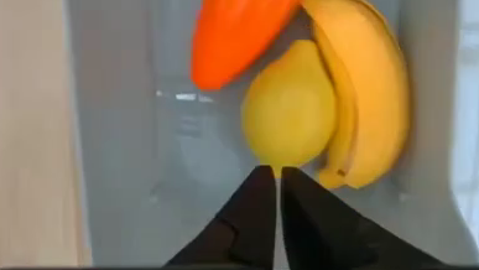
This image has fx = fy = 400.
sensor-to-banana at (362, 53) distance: 165 millimetres
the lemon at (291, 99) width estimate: 45 millimetres
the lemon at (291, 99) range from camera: 162 millimetres
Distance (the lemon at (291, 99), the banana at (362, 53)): 35 millimetres
